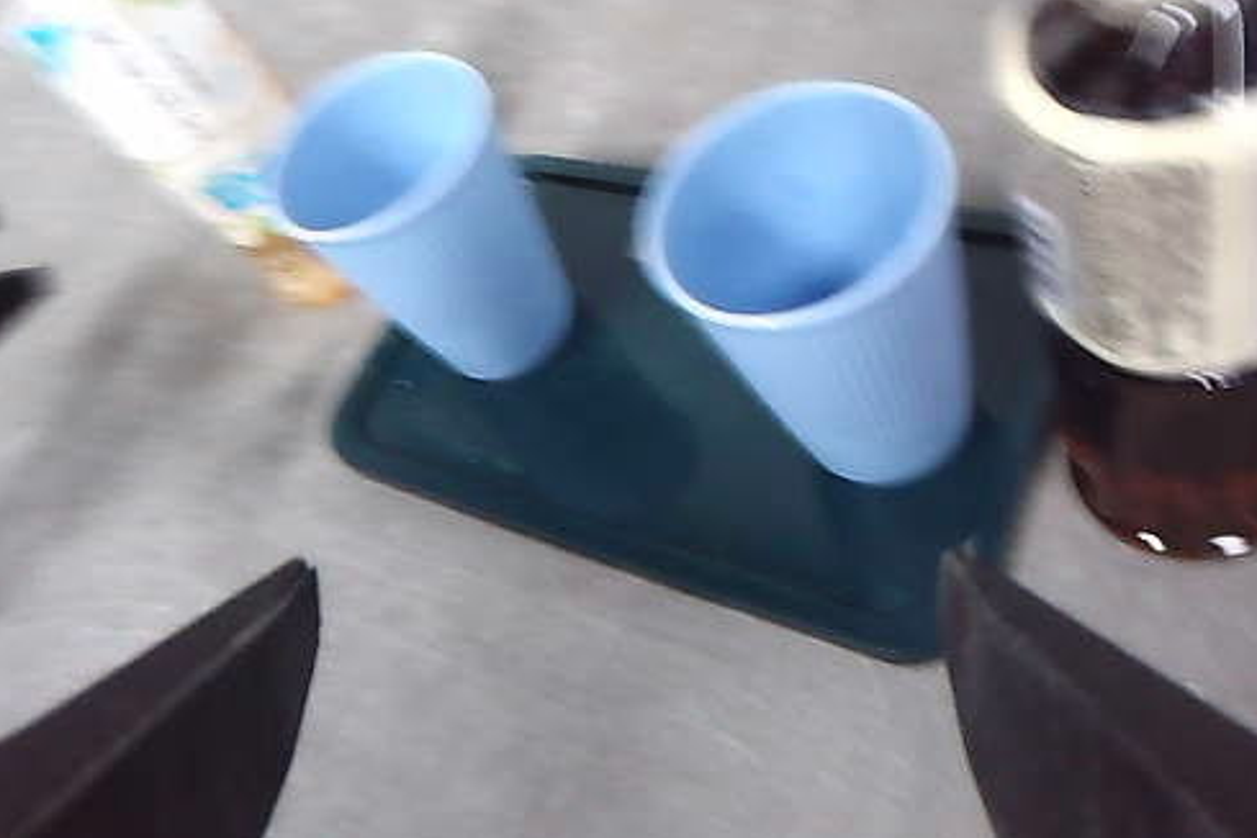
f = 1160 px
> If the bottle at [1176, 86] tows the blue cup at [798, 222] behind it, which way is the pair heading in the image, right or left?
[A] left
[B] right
B
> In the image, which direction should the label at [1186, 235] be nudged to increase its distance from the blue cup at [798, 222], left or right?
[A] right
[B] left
A
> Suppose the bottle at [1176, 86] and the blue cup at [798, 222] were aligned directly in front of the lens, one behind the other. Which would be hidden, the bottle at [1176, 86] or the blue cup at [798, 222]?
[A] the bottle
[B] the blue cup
B
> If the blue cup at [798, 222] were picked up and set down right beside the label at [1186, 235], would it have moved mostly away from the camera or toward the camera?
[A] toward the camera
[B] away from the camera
A
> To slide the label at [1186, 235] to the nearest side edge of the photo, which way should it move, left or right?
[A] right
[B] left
A
